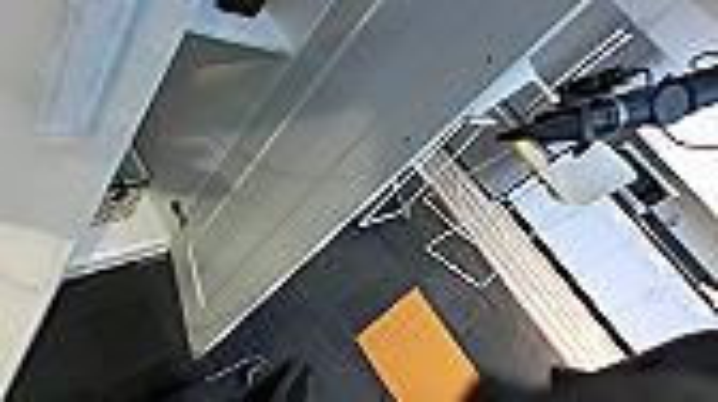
the surface at (476, 288) z distance from camera (cm)	250
the surface at (450, 215) z distance from camera (cm)	297
the surface at (305, 288) z distance from camera (cm)	156
the surface at (489, 357) z distance from camera (cm)	211
